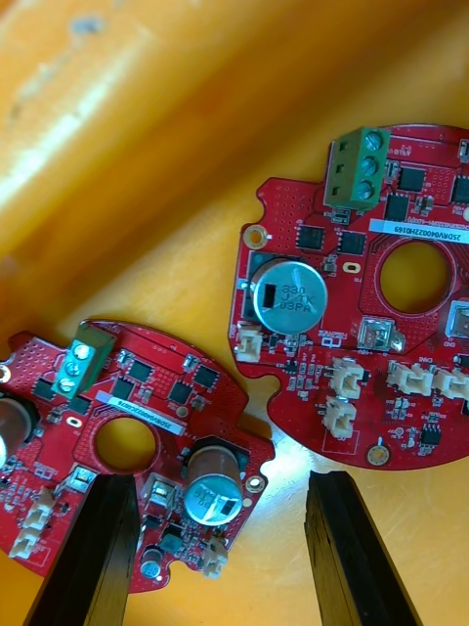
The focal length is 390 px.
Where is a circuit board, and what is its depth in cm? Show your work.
Pixel: (349, 373)
Edge pixels: (348, 135), (348, 463)
Span in the image = 463 - 135 = 328 px
Physical span: about 8.6 cm
Distance = focal length * physical span / span in the image = 390 * 8.6 / 328 = 10.2 cm
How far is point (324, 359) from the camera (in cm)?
10.2
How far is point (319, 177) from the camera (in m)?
0.097
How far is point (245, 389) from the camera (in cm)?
11.6
